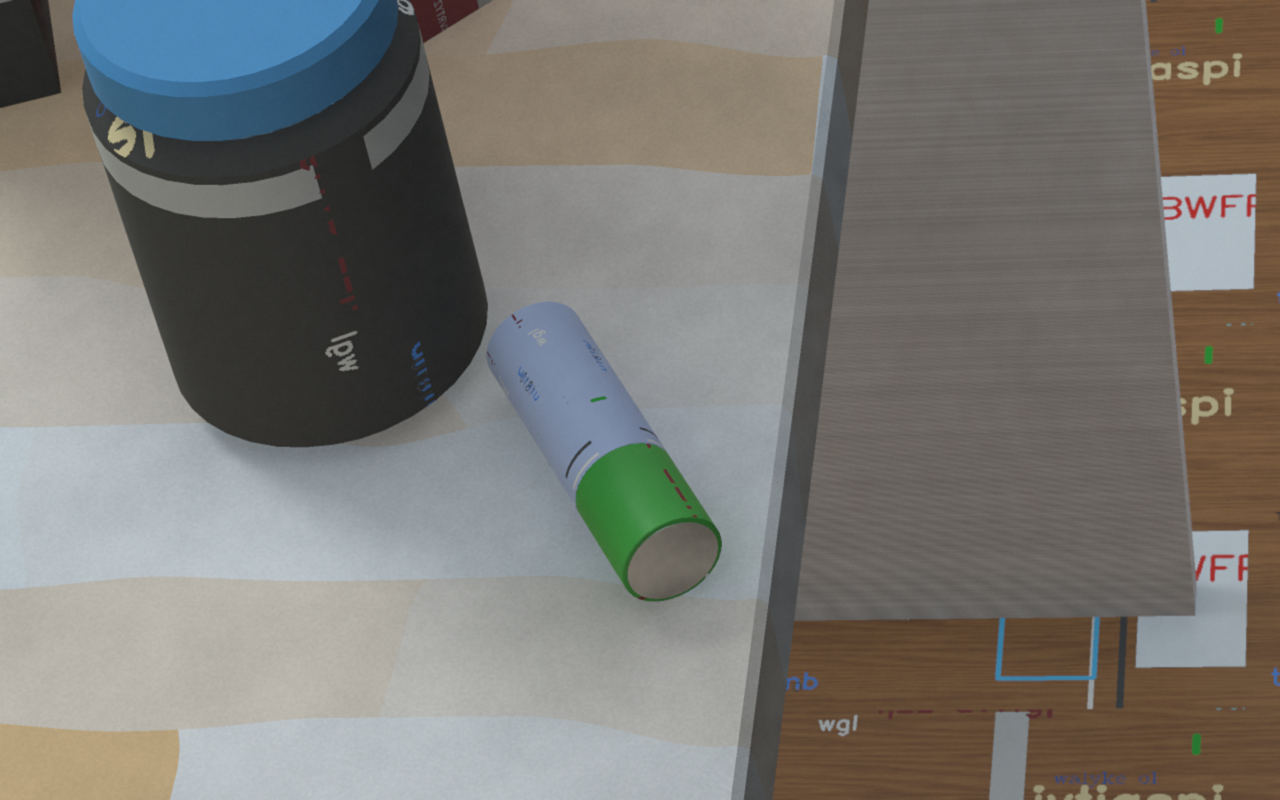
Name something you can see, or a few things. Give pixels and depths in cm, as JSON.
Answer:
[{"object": "battery", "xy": [603, 452], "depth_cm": 79.5}]

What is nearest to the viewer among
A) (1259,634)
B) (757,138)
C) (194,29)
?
(194,29)

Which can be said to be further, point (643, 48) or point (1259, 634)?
point (1259, 634)

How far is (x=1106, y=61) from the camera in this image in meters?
1.72

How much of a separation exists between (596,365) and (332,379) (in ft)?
0.17

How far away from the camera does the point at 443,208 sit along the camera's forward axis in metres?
0.81

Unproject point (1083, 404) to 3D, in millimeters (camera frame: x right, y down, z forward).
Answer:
(202, 2, 1872)

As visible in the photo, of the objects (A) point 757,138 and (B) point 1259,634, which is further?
(B) point 1259,634

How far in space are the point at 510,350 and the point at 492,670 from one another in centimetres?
7.1

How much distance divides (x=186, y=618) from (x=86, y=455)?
54 mm

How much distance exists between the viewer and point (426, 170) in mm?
804

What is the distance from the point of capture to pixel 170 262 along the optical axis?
802 mm

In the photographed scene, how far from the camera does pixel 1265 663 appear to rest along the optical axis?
194.1 centimetres

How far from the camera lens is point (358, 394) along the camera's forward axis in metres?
0.82

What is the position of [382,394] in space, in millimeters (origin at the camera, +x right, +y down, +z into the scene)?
(-52, -1, 823)

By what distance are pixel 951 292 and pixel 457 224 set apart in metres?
1.02

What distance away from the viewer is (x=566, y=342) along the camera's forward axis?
818mm

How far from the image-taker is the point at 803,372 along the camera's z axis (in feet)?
2.76
